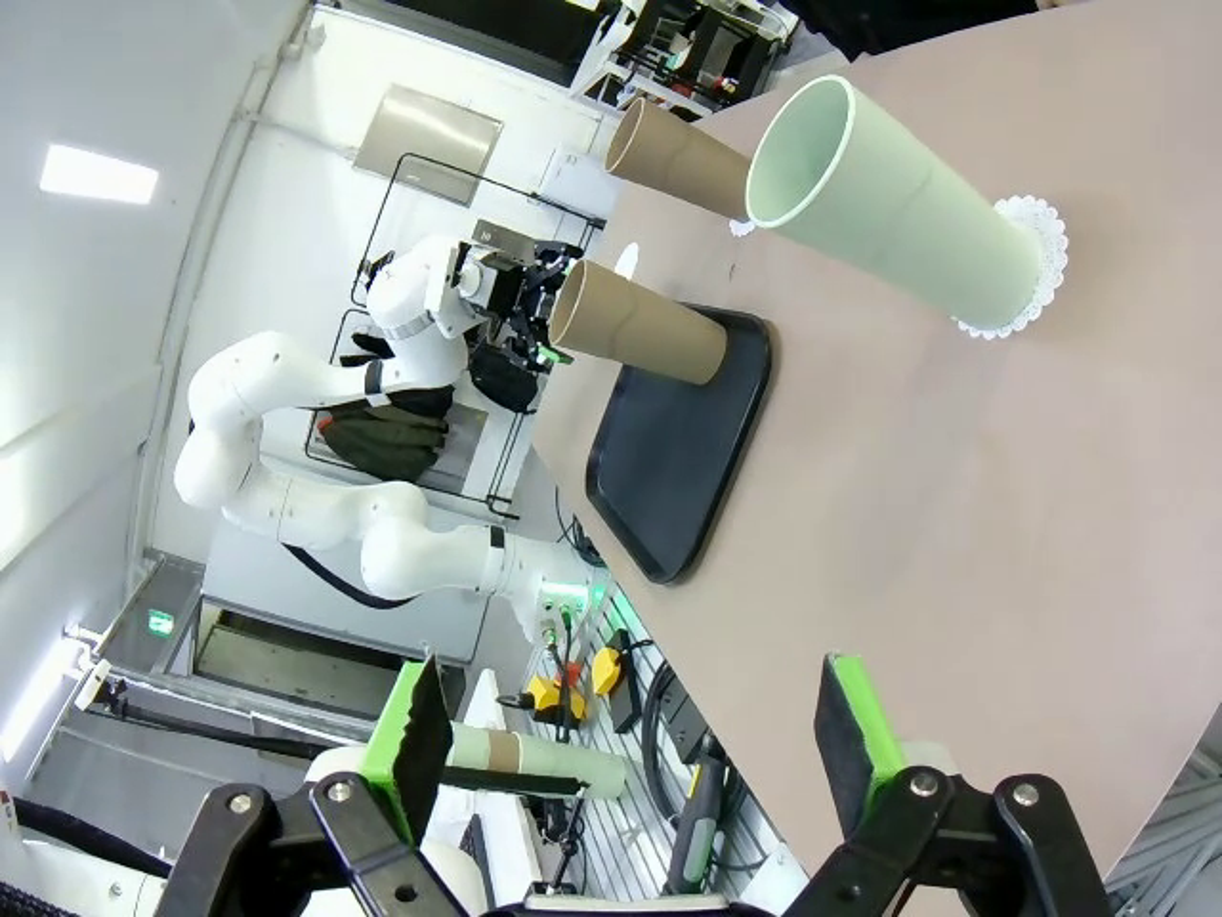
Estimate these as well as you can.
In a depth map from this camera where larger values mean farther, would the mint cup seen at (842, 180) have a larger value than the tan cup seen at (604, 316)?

no

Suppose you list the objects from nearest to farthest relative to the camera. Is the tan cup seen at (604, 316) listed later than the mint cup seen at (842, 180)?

yes

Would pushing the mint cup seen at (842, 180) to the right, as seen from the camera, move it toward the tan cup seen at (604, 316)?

no

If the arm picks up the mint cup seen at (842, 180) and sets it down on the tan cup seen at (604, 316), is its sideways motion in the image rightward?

no

